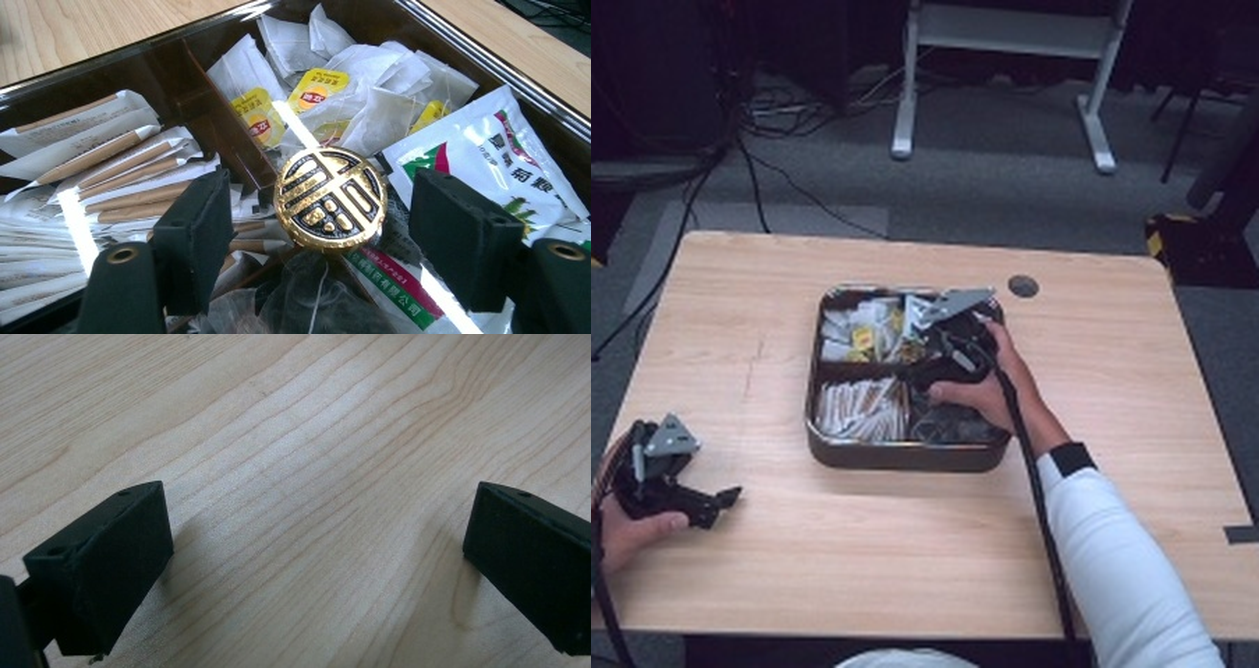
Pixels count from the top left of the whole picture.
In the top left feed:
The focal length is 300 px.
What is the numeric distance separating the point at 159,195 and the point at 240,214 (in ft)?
0.123

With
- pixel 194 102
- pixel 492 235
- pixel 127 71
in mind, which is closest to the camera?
pixel 492 235

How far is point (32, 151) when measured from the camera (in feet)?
0.451

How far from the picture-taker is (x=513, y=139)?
141 millimetres

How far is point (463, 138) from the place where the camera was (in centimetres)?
13.4

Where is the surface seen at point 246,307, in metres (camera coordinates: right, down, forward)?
(-0.016, 0.046, 0.099)

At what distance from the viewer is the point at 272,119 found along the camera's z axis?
16.1 centimetres

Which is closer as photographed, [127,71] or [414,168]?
[414,168]

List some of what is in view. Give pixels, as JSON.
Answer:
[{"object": "round gold-and-black knob", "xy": [331, 199]}]

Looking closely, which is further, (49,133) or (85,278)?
(49,133)

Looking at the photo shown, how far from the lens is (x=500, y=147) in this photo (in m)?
0.137

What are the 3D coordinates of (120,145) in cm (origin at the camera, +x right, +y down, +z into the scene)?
(-8.3, -1.0, 14.4)

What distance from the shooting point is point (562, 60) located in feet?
0.814

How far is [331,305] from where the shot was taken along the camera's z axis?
9.9 centimetres

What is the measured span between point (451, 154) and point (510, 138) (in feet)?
0.119

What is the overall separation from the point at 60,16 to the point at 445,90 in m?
0.310

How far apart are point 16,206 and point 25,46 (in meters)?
0.182

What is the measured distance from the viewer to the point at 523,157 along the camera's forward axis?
13.8 centimetres
